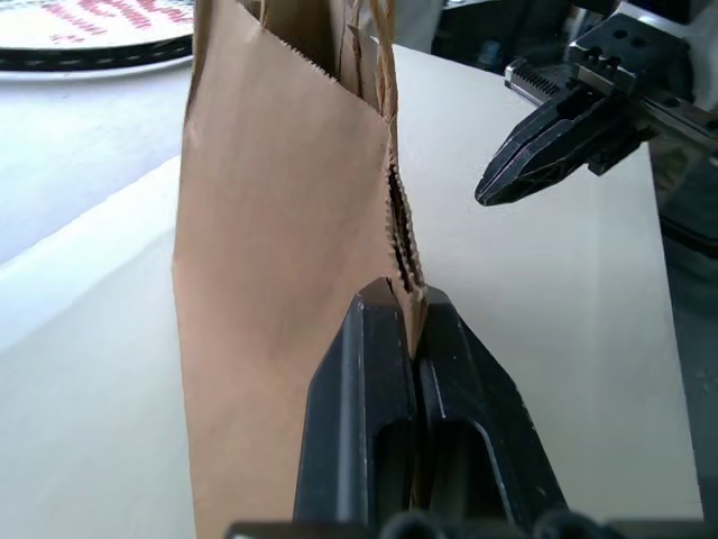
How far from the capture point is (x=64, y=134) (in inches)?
12.17

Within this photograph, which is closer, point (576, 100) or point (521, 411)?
point (521, 411)

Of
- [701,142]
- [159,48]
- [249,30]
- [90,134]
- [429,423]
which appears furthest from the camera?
[159,48]

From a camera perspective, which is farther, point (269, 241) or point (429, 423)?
point (269, 241)

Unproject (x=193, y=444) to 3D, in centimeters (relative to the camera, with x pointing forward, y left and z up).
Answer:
(17.0, 6.5, -6.8)

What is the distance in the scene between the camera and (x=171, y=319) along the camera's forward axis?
21.9 centimetres

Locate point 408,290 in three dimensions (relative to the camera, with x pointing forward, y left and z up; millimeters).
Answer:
(77, -9, -4)

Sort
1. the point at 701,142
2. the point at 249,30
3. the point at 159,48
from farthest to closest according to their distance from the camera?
the point at 159,48 → the point at 701,142 → the point at 249,30

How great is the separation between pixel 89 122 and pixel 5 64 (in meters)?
0.11

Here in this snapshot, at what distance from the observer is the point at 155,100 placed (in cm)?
36.0

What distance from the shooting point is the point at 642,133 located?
7.79 inches

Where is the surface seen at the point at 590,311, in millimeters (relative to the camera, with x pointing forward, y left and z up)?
(267, -141, -26)

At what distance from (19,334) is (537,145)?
0.819 feet

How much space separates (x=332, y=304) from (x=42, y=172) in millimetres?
268

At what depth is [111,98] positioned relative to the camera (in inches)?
13.84

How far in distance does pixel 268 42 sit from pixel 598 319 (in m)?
0.24

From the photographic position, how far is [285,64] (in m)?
0.12

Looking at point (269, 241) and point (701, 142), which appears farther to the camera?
point (701, 142)

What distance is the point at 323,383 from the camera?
0.07m

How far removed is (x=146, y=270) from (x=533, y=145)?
205 millimetres

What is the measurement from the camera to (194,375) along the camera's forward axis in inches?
7.23

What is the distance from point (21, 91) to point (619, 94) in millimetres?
406

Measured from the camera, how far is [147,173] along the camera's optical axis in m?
0.29
